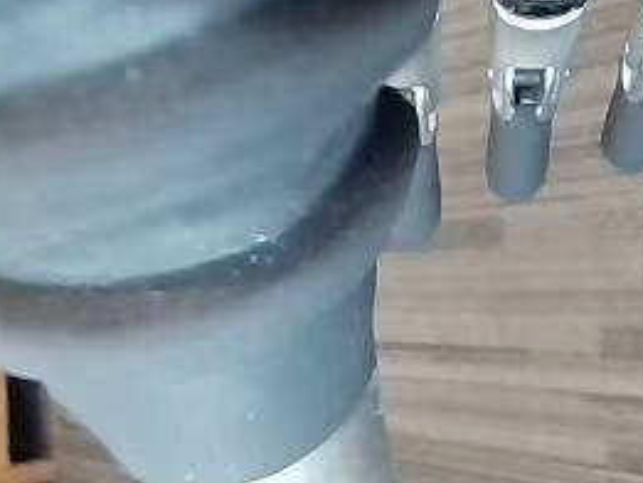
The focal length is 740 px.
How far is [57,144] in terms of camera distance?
5.5 cm

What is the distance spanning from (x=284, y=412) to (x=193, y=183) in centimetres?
3.5

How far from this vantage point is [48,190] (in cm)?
5.8

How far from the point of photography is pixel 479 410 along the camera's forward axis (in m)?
0.71

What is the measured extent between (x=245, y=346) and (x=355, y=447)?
0.03 m

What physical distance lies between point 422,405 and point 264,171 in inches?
28.63

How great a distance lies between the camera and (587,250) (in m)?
0.63

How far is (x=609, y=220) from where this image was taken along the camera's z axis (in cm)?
61.2

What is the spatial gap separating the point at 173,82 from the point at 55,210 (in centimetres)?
1.4

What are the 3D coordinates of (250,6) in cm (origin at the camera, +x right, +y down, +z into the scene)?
(-0.5, -1.7, 5.3)

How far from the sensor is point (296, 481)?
0.09m

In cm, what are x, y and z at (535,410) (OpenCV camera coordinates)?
(19.6, 15.5, 66.7)

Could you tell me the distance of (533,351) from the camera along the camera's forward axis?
66.8cm

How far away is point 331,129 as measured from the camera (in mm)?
63

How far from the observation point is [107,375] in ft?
0.24

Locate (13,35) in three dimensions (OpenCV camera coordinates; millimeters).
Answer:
(-20, -13, 51)
